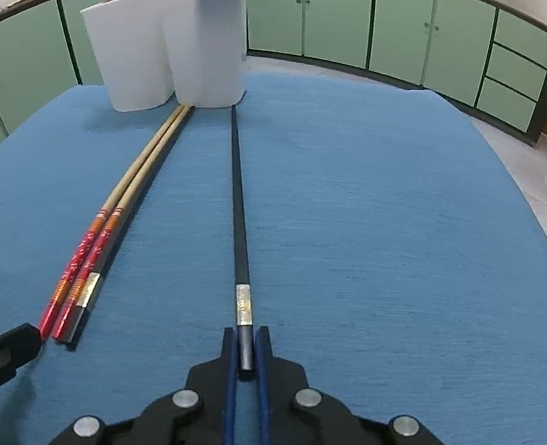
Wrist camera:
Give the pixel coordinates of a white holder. x=166, y=52
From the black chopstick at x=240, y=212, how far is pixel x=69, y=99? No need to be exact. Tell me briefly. My estimate is 15 in.
